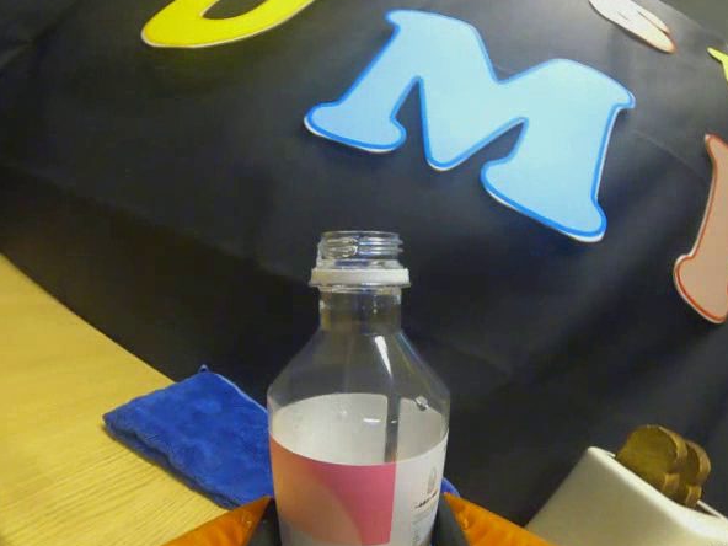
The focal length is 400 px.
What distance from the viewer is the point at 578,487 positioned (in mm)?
272

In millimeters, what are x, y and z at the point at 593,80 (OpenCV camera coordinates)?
(320, -328, 418)

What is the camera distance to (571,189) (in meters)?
0.396

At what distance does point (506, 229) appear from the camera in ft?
1.298

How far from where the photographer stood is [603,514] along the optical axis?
0.688 feet

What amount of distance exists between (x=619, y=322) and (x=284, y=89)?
0.507 m

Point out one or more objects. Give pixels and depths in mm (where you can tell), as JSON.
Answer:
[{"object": "blue cloth", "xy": [186, 435], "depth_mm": 265}, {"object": "table", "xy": [57, 471], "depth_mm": 173}, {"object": "water bottle", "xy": [357, 460]}]

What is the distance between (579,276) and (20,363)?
1.997 ft

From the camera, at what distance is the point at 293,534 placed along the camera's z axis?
0.310 ft

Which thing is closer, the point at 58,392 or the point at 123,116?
the point at 58,392

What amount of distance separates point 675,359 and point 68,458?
649mm

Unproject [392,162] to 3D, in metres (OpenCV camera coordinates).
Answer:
(0.032, -0.138, 0.412)

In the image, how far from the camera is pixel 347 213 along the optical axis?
0.411 metres

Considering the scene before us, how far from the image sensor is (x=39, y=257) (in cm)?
44.9

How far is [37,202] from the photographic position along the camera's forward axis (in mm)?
434

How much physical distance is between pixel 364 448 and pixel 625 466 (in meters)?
0.315

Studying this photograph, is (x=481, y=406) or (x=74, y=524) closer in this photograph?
(x=74, y=524)

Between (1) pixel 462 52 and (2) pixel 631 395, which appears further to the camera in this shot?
(1) pixel 462 52
